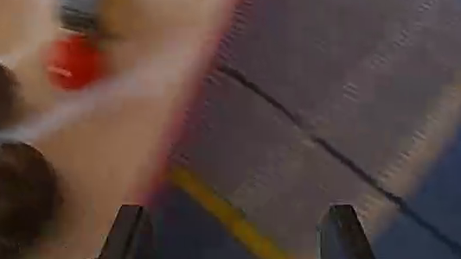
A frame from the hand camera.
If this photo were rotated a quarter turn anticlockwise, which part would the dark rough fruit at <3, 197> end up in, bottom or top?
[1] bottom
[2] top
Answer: 1
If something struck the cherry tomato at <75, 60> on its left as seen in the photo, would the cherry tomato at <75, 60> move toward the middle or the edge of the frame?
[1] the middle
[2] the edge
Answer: 1
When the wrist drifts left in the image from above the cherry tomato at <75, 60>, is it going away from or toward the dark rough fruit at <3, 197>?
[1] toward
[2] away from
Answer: 1
